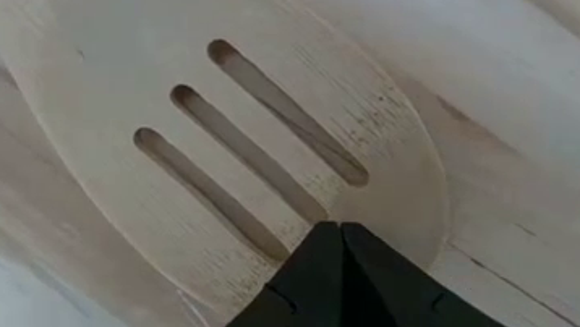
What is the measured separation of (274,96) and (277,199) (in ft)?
0.072

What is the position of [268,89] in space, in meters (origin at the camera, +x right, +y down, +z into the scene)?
(-0.005, -0.015, 0.109)

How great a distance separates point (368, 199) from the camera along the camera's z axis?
109 mm

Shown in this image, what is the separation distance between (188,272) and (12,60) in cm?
6.3

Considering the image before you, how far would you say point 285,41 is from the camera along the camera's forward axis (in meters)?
0.106

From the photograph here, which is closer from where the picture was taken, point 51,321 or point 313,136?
point 313,136

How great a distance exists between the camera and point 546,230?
4.08 inches

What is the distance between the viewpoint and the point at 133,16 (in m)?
0.111

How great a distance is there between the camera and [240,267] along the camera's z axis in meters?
0.117

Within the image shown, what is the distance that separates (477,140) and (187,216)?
0.208ft

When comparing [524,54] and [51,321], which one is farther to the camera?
[51,321]

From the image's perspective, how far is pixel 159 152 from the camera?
117 mm

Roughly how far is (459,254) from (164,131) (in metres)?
0.068

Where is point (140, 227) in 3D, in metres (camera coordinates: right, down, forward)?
(-0.034, 0.015, 0.120)

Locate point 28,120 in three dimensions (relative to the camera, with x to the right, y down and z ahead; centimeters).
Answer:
(-6.0, -1.0, 12.0)

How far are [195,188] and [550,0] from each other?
81 millimetres

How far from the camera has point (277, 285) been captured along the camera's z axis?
0.074m

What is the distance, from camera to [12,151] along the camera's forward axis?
0.123m

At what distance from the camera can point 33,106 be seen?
11.9 cm

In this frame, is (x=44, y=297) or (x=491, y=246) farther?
(x=44, y=297)

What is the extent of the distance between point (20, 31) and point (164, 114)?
3.8 centimetres
